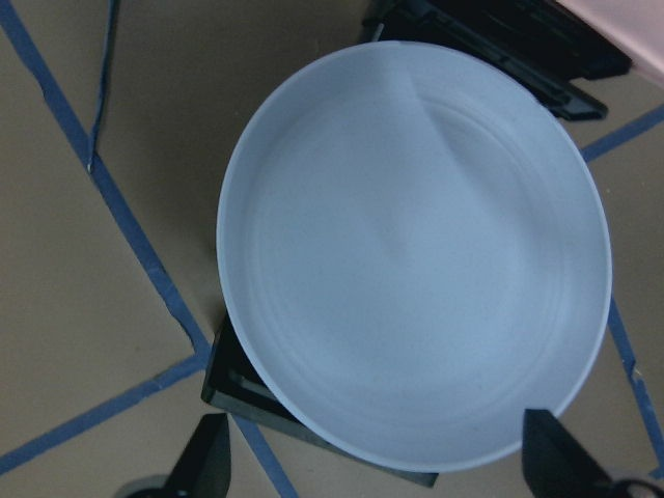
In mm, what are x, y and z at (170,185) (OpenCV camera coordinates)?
(-88, -33, 253)

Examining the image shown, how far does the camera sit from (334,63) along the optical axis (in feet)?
0.709

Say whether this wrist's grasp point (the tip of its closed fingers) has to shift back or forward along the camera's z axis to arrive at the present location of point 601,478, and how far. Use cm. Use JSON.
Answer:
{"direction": "back", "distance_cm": 5.0}

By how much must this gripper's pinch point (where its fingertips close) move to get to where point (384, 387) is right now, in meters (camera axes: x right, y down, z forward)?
(0.013, 0.015, 0.093)

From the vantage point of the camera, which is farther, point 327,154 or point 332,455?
point 332,455

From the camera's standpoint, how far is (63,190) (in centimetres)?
24.5

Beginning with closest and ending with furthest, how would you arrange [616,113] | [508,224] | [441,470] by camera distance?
1. [441,470]
2. [508,224]
3. [616,113]

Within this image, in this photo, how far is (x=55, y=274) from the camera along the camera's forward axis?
0.818ft

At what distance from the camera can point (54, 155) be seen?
9.57 inches

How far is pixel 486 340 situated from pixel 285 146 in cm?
15.1

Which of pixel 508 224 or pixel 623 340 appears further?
pixel 623 340

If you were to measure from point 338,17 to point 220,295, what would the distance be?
0.163m

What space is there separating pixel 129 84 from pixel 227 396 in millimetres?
168

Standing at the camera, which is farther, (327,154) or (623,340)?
(623,340)

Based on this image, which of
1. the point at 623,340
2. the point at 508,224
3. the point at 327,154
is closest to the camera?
the point at 327,154

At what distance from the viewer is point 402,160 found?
254 millimetres

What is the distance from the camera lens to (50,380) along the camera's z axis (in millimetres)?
256

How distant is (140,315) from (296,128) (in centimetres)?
13.1

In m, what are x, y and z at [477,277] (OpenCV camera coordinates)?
(0.079, 0.016, 0.268)

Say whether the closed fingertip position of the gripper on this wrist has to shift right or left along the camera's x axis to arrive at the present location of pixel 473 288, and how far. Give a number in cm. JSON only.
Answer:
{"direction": "right", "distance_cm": 6.5}

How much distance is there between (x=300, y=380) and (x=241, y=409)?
4.0 centimetres

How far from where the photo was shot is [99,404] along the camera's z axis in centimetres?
26.2

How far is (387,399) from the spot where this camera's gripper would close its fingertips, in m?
0.093

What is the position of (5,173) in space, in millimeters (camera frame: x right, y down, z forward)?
(-166, -37, 240)

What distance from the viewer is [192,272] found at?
25.9 centimetres

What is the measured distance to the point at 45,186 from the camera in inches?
9.58

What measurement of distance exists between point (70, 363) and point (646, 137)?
36.2 cm
